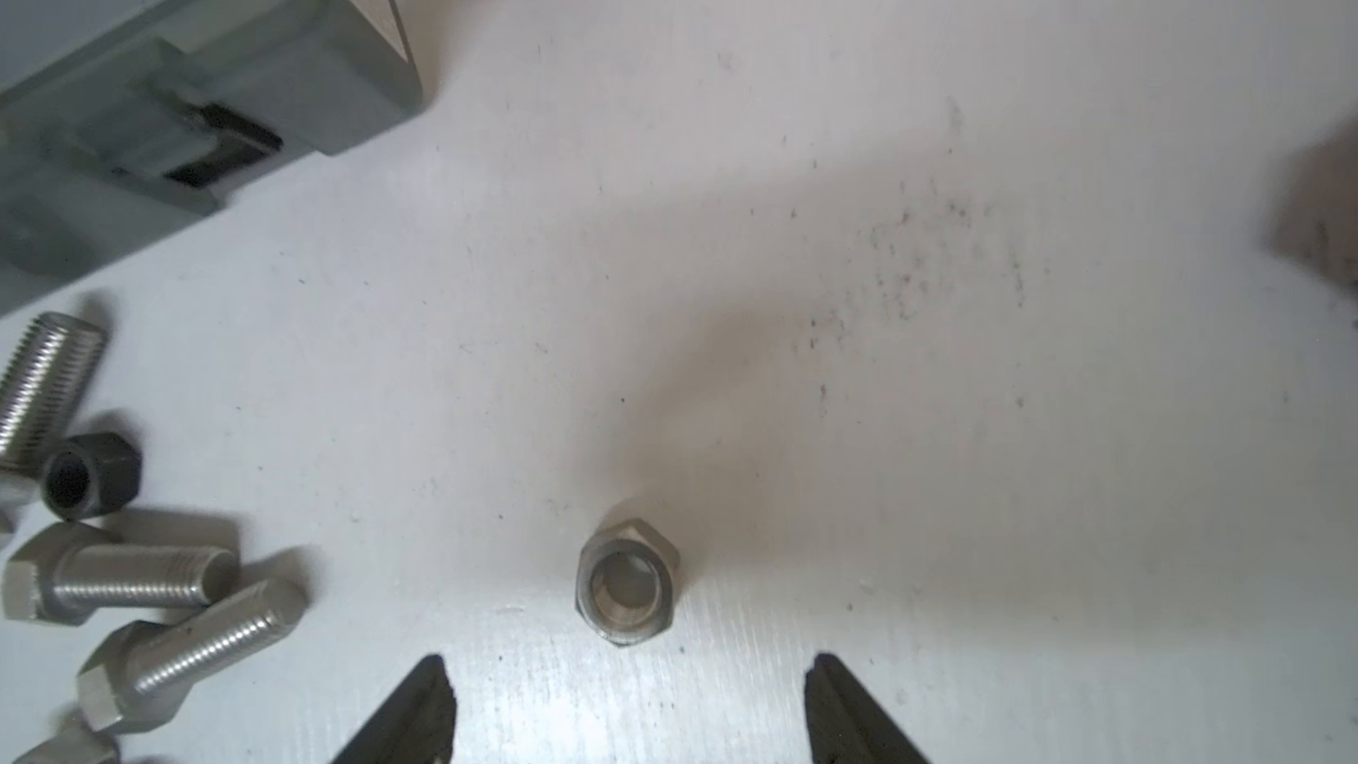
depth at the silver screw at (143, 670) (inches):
5.6
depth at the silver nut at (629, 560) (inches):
5.2
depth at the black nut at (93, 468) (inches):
6.1
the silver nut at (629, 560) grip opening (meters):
0.022
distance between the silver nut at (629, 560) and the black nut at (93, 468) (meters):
0.152
